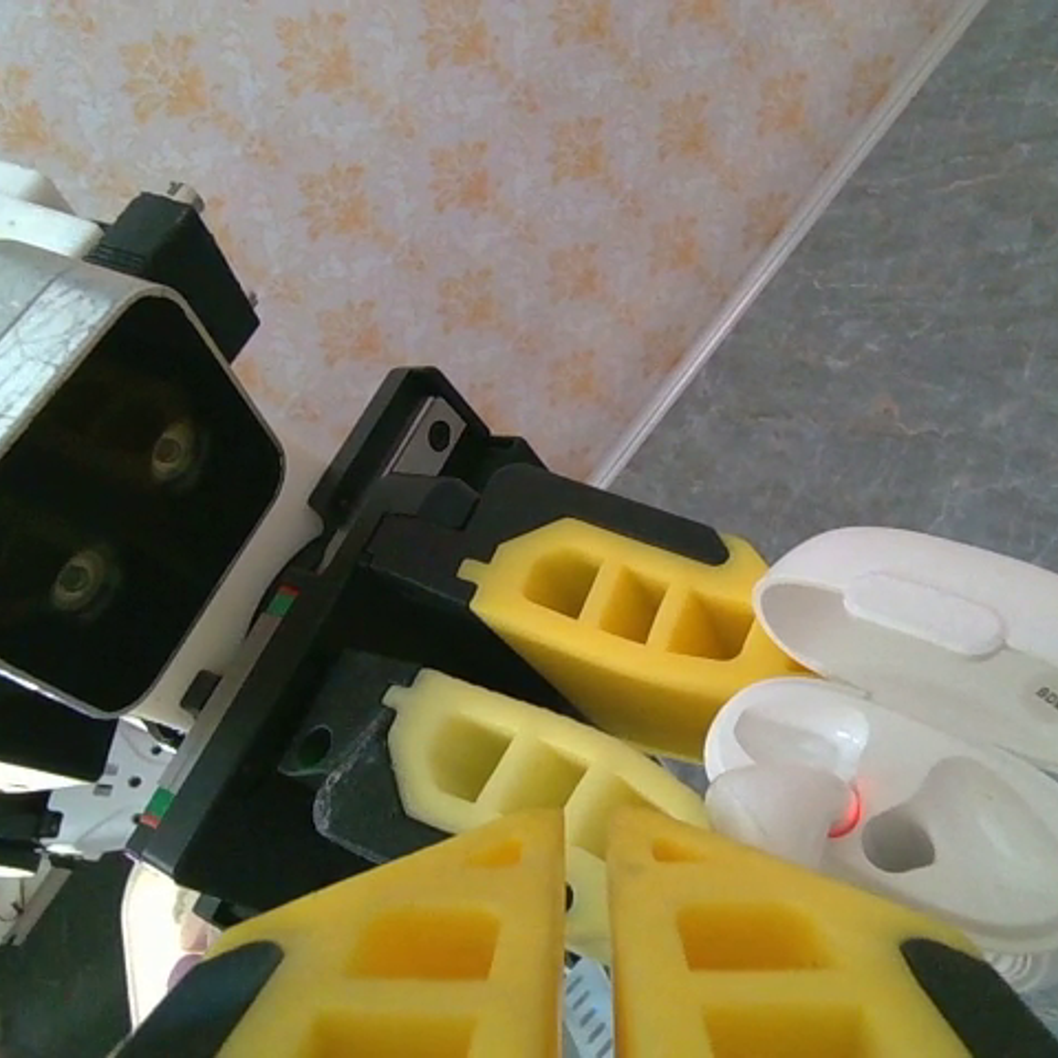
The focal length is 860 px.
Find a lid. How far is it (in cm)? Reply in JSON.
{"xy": [968, 640], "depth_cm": 8.8}
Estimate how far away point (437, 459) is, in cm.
17.0
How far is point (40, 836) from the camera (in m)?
0.41
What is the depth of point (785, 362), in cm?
63.8
